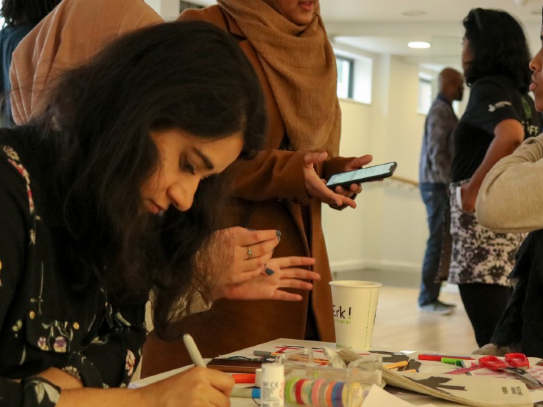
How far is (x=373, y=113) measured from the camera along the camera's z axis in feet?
33.6

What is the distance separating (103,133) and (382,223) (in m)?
8.91

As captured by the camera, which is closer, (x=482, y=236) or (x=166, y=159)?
(x=166, y=159)

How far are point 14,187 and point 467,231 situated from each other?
9.19 ft

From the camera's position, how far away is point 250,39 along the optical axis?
223 centimetres

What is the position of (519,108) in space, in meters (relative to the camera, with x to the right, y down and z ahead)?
(0.95, -0.36, 3.55)

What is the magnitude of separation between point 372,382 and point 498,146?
2.06 m

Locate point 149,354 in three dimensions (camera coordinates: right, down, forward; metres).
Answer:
(-0.27, 0.34, 2.14)

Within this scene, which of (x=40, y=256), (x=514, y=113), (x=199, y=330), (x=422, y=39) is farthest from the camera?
(x=422, y=39)

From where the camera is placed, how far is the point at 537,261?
81.5 inches

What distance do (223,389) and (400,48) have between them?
8.98 metres

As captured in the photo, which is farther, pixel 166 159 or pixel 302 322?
pixel 302 322

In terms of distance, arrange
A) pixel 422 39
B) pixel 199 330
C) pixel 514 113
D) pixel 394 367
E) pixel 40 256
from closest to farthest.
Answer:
pixel 40 256 → pixel 394 367 → pixel 199 330 → pixel 514 113 → pixel 422 39

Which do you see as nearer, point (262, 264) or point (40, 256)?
point (40, 256)

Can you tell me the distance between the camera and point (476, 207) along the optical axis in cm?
221

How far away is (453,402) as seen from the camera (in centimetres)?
144

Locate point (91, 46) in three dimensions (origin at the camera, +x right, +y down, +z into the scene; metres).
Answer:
(-0.41, -0.36, 2.18)

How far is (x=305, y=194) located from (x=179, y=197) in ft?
2.48

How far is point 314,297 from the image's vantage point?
2191mm

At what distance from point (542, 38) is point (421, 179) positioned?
18.1ft

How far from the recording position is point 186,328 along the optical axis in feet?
6.88

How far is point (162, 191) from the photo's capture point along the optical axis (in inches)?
53.2

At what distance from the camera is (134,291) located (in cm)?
144
